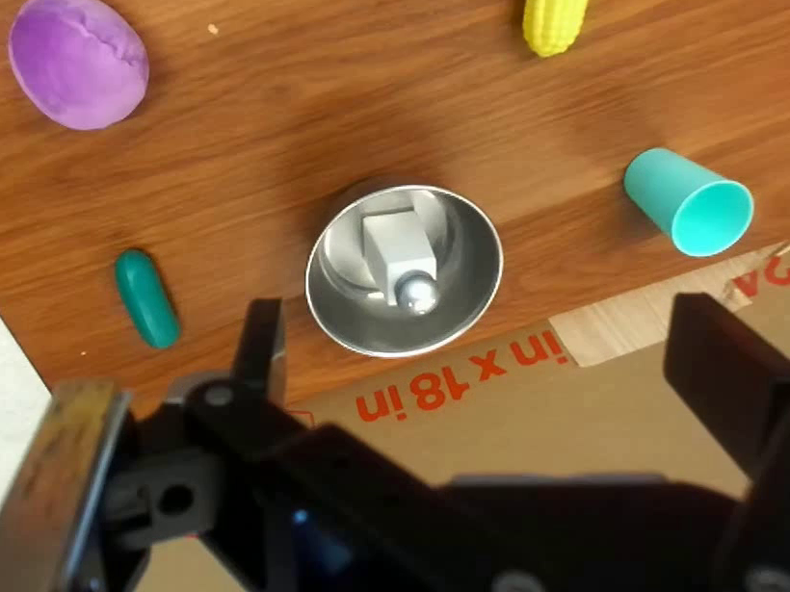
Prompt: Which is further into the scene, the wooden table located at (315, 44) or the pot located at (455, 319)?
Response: pot

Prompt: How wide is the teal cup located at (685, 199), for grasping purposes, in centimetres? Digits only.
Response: 4.6

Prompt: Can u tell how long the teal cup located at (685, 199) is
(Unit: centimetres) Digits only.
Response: 7.8

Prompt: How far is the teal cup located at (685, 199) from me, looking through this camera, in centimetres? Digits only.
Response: 40.6

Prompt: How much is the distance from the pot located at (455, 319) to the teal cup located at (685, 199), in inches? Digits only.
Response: 6.1

